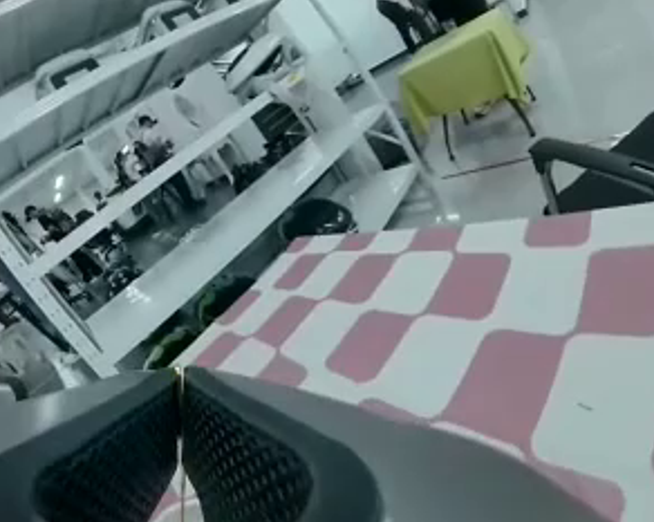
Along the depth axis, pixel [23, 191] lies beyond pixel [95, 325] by 3.16 metres.
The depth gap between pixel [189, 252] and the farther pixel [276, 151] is 0.80 metres.
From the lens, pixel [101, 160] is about 4.55 metres away.
